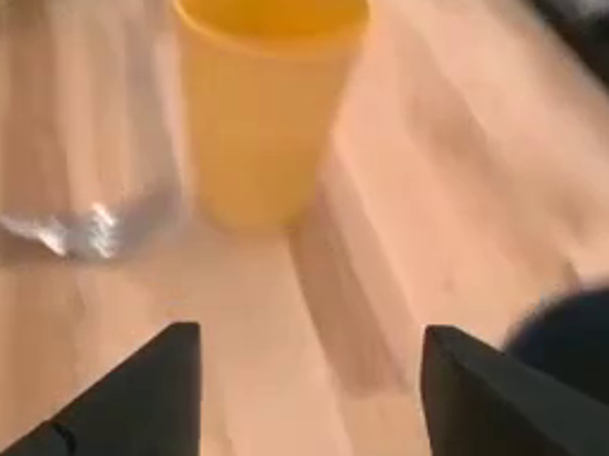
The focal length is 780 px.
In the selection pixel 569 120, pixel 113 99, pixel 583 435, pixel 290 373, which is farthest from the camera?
pixel 569 120

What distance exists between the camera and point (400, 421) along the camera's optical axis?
300 mm

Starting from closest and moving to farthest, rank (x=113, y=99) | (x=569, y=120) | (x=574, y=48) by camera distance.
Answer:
(x=113, y=99) → (x=569, y=120) → (x=574, y=48)

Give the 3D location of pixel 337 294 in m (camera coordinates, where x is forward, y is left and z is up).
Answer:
(0.342, -0.014, -0.029)

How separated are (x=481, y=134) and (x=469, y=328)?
143 millimetres

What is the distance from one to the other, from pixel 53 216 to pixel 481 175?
0.219 metres

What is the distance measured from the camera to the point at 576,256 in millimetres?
378

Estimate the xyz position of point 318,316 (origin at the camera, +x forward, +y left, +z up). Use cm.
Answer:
(33.2, -0.6, -3.8)

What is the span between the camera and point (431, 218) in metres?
0.385

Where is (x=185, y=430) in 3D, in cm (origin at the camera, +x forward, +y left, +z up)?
(8.9, 1.4, -2.3)

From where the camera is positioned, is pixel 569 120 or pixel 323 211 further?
pixel 569 120

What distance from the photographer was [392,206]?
0.389 m

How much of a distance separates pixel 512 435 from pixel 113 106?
0.373m

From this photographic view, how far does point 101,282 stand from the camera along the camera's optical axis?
0.329m

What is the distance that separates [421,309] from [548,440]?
0.887 feet

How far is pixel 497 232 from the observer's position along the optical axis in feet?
1.258

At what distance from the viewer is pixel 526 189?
411mm

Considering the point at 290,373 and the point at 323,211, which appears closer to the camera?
the point at 290,373

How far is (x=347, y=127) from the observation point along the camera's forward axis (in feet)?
1.412

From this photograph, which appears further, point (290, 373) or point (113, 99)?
point (113, 99)

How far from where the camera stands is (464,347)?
97 mm

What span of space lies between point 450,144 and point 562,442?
36.8 cm

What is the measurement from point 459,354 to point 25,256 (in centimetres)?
27.8
